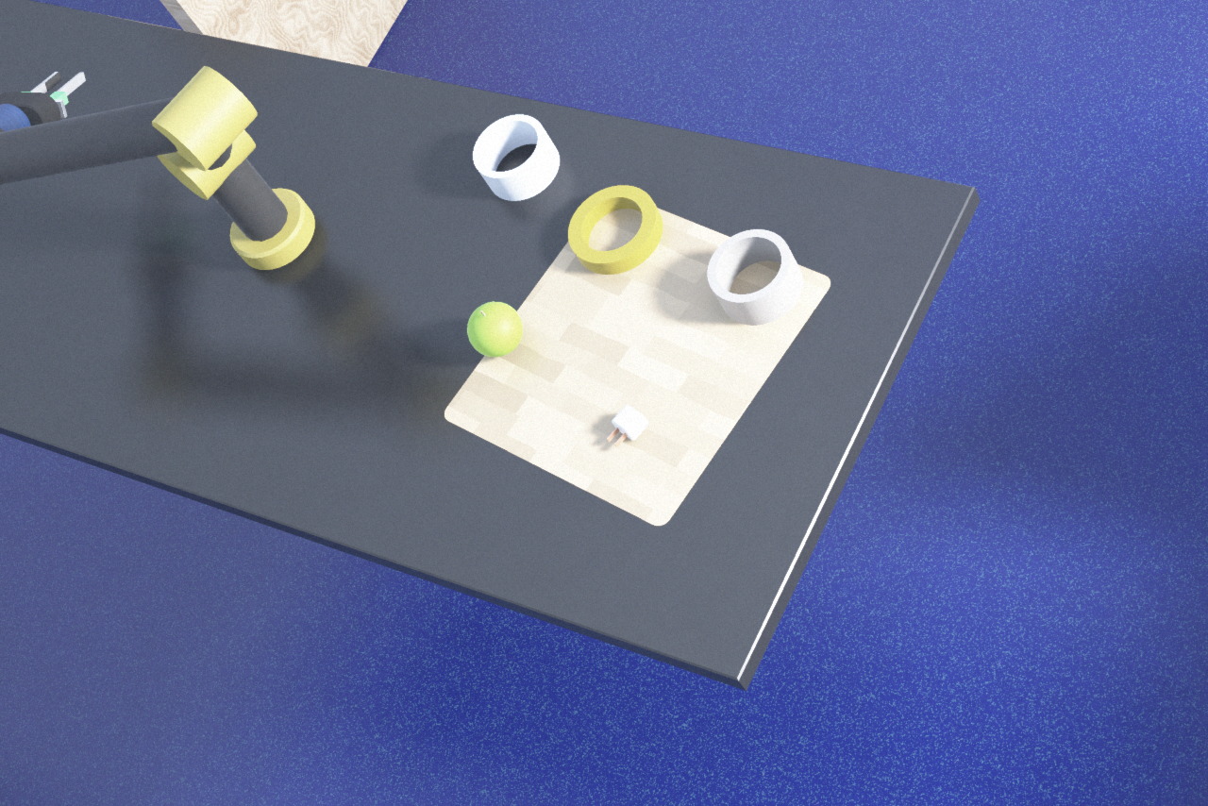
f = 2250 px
The vector from point (1058, 786) to the plug at (628, 425) has a length of 2.9 ft.
Ranking point (792, 717) and point (795, 272) by depth, the farther comes out as point (792, 717).
In camera coordinates, point (135, 172) has a depth of 9.8 ft.
The camera is separated from the plug at (628, 425) by 8.1 ft.
Along the camera's viewing axis, point (1181, 419) is 10.3 ft out.
